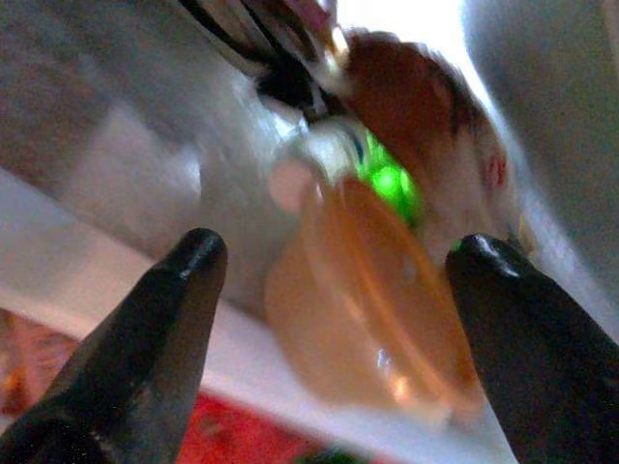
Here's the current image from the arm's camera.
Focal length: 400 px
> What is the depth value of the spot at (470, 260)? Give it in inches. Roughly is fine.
It's about 4 in away.
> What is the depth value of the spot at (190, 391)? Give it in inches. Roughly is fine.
It's about 3 in away.
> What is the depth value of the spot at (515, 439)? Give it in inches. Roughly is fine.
It's about 3 in away.
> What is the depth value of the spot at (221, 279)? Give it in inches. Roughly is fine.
It's about 4 in away.
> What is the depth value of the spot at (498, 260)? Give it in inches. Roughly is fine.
It's about 3 in away.
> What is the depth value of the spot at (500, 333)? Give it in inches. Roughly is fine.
It's about 3 in away.
